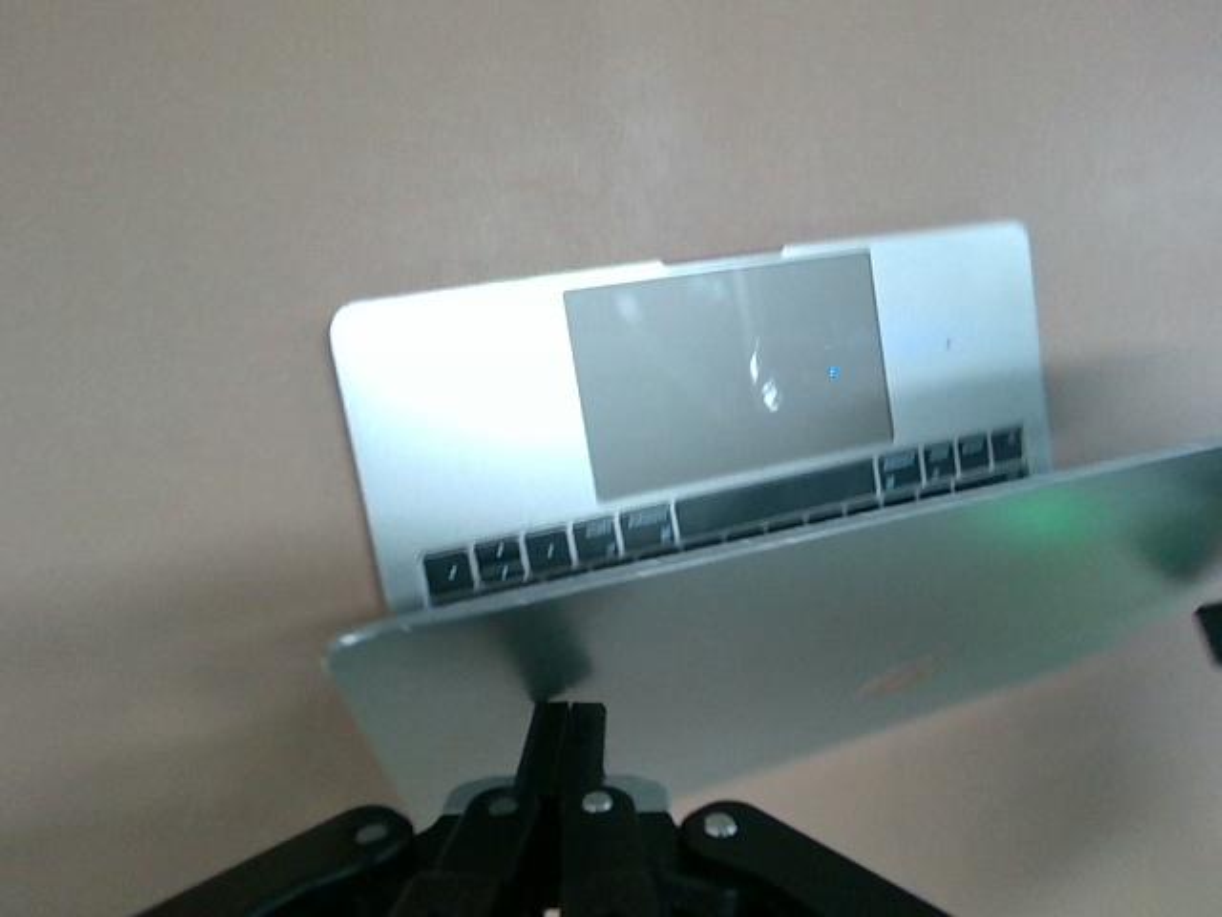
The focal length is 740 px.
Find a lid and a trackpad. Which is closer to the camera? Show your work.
Lid: pixel (802, 658), depth ≈ 21.3 cm
Trackpad: pixel (730, 362), depth ≈ 30.2 cm
Depths: 21.3 < 30.2
Closer to the camera: lid
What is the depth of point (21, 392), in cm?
24.0
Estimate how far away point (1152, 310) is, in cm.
36.6
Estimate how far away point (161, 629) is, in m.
0.255
